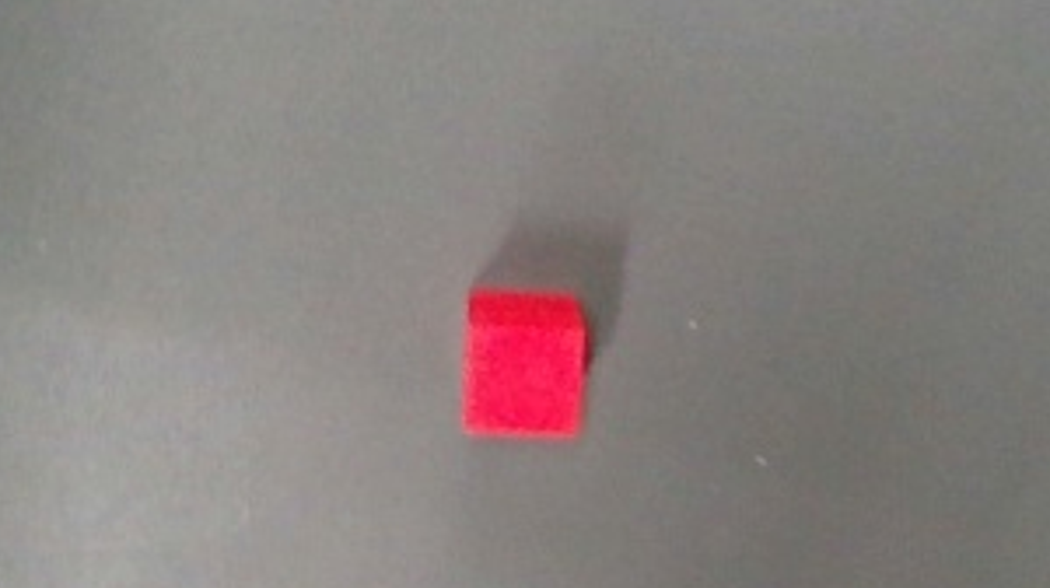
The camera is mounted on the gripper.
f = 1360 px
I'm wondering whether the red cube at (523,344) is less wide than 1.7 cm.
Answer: Nope
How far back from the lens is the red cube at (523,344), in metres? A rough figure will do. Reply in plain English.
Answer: The red cube at (523,344) has a depth from the camera of 0.41 m.
